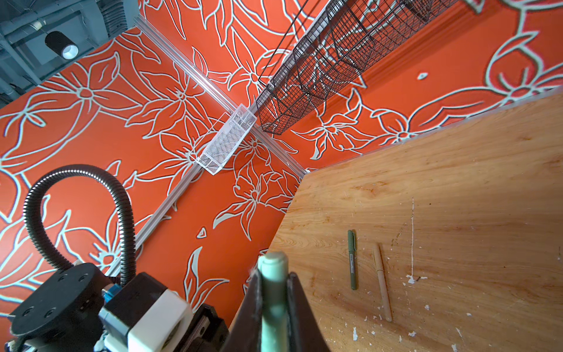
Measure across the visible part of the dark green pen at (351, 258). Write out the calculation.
True span ≈ 13.1 cm
Edges: (351, 230), (353, 289)
Span in pixels = √((353 - 351)² + (289 - 230)²) = 59 px
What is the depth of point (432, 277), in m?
0.33
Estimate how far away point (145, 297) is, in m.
0.13
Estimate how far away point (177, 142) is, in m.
0.79
